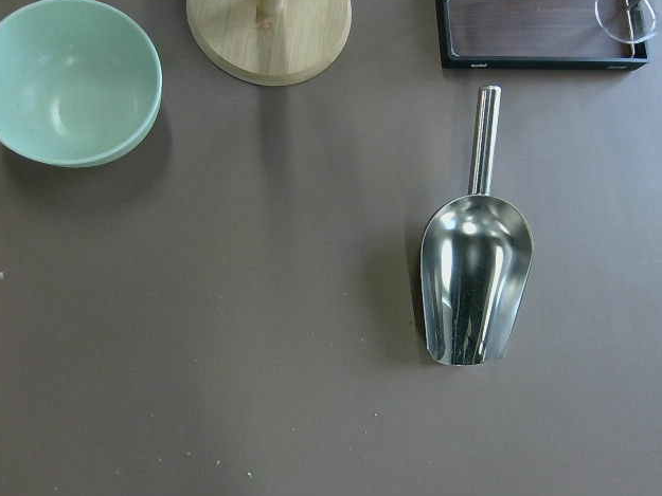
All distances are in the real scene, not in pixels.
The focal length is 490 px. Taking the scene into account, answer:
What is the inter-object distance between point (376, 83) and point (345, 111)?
42mm

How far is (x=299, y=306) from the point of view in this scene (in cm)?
42.2

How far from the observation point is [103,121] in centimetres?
41.3

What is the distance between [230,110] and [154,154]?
77 millimetres

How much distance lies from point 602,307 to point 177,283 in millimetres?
386

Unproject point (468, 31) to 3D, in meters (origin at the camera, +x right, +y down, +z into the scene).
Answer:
(0.134, -0.211, 0.474)

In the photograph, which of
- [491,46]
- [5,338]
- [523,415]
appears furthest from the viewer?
[491,46]

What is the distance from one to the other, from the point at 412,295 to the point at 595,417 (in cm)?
20.0

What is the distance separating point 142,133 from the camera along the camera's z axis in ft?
1.227

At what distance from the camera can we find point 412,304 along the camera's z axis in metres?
0.435

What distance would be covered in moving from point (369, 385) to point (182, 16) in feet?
1.216

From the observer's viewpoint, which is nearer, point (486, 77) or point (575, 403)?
point (575, 403)

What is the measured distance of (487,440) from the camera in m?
0.426

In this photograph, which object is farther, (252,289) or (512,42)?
(512,42)

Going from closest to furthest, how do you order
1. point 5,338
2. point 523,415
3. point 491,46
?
1. point 5,338
2. point 523,415
3. point 491,46

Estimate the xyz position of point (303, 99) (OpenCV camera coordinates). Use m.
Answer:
(-0.025, -0.136, 0.449)

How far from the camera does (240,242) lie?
423mm

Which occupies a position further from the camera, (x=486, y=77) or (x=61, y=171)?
(x=486, y=77)

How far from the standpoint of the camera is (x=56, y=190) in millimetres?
409

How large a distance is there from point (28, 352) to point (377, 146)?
340mm

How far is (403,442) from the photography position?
1.366 feet

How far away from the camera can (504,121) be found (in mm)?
472

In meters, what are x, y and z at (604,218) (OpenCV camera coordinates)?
(0.264, -0.029, 0.471)
